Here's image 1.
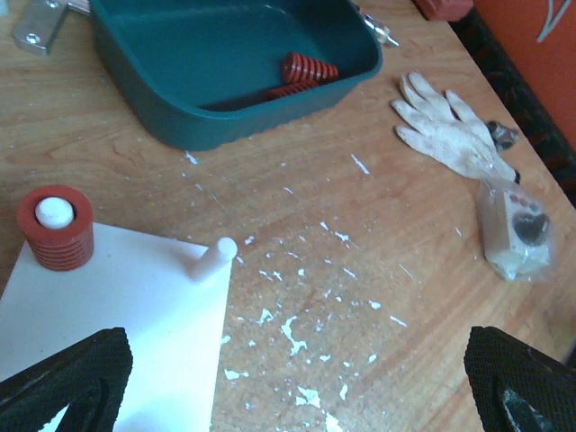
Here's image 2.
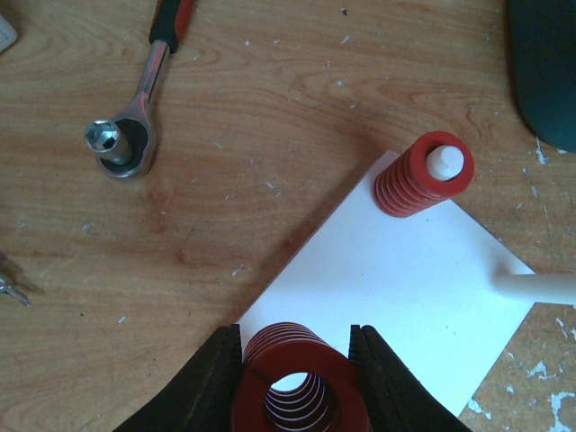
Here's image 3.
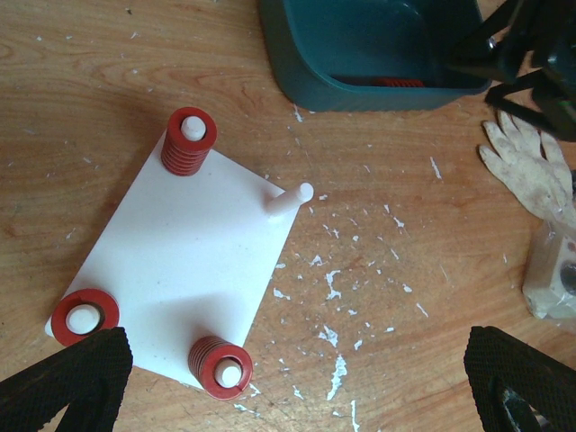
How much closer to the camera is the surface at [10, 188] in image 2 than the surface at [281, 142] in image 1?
5.3 in.

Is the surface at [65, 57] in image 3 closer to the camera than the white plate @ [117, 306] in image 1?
No.

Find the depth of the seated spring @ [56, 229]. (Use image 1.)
6.2 in.

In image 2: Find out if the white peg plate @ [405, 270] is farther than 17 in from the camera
No.

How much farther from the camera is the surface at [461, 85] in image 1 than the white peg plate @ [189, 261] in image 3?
11.3 in.

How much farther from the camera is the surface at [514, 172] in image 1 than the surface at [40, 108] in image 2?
11.2 in.

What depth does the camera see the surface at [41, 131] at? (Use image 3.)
9.3 in.

